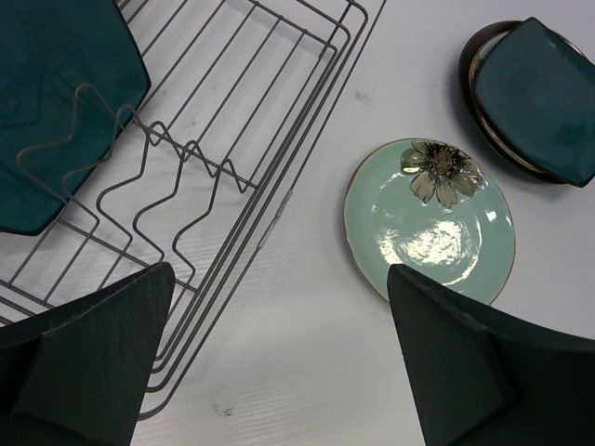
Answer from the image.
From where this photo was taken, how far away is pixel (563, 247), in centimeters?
42.8 cm
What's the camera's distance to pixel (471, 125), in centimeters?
44.2 cm
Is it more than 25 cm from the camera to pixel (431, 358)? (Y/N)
N
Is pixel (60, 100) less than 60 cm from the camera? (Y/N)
Y
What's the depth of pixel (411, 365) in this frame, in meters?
0.121 m
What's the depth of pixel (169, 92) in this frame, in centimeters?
36.4 cm
